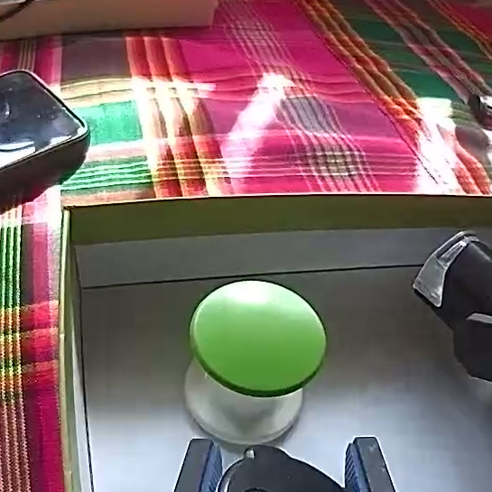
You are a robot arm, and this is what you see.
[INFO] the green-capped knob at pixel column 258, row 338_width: 3.3 cm
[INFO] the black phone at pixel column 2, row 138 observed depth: 19.4 cm
